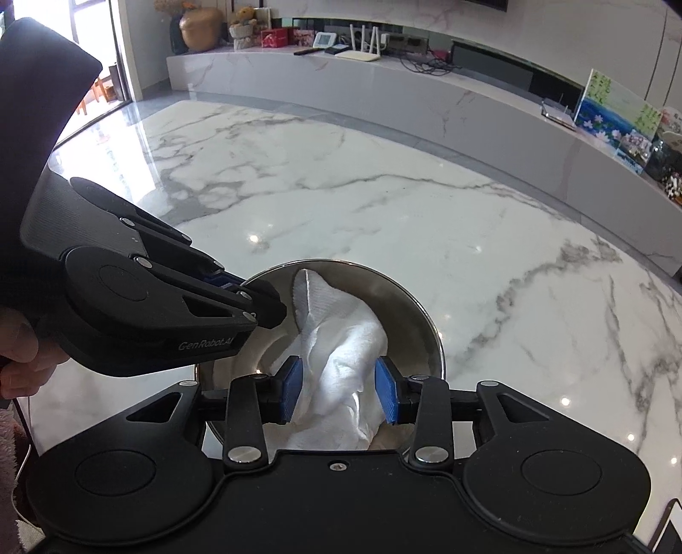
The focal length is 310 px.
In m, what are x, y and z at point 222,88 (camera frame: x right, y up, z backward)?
(-0.753, 1.286, -1.675)

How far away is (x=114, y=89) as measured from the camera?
1838 mm

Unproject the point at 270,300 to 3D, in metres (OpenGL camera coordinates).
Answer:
(-0.039, -0.008, -0.180)

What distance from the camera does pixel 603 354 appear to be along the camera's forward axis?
23.0 centimetres

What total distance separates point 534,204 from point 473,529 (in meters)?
0.441

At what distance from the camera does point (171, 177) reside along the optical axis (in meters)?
0.381

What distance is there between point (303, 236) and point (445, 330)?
0.525ft

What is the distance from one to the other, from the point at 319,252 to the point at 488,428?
0.244 meters

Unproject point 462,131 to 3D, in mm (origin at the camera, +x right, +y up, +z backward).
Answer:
(521, 657, -1160)

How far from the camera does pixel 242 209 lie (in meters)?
0.334

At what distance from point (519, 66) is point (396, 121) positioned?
66.9 cm

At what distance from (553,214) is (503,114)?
936 mm

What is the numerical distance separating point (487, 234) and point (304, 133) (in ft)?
1.026

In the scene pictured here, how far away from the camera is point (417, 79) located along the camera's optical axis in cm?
110.0

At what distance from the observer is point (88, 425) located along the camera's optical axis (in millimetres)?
179

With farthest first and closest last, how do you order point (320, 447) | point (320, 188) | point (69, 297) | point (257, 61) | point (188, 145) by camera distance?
point (257, 61) > point (188, 145) > point (320, 188) > point (320, 447) > point (69, 297)

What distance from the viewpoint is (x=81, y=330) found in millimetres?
60

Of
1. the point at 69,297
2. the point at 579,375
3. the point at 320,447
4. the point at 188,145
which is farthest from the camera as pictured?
the point at 188,145

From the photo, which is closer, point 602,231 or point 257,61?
point 602,231

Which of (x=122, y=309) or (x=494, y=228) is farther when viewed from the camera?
(x=494, y=228)

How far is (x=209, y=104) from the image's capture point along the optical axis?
56.0 cm

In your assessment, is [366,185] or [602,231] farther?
[602,231]

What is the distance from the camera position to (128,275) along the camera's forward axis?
0.270 feet
